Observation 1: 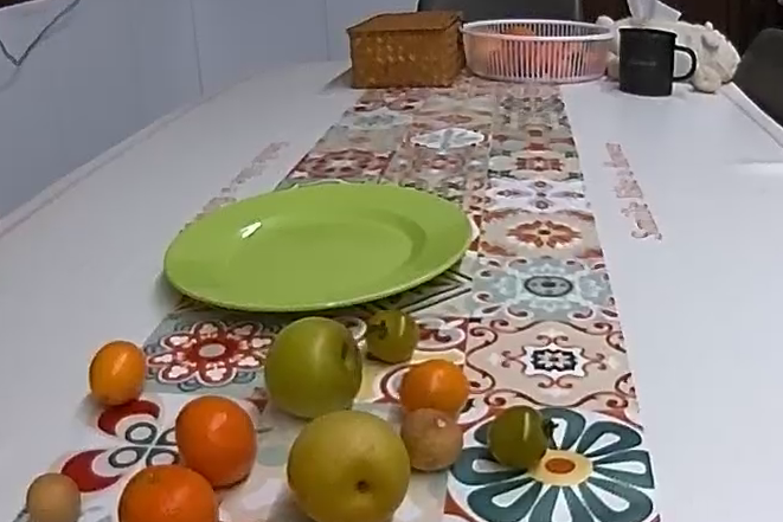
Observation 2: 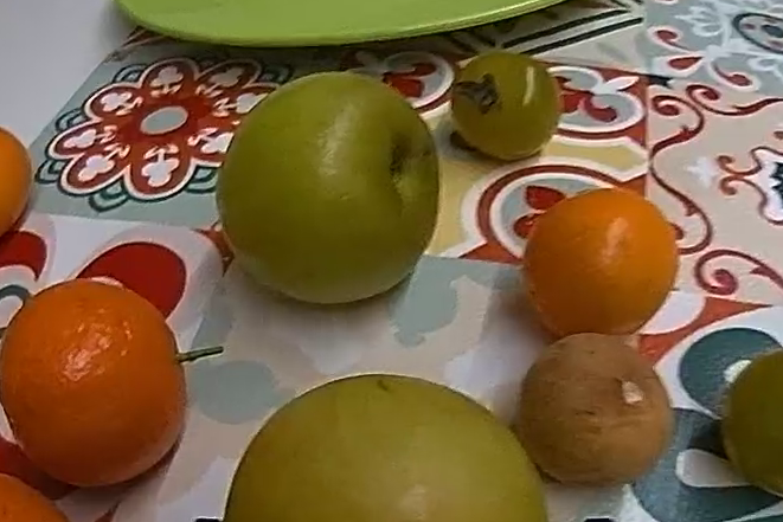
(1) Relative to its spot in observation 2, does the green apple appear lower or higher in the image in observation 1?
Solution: Lower.
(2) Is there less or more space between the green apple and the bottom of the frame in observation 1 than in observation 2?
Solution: Less.
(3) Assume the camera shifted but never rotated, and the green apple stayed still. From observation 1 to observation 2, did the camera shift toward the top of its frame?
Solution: No.
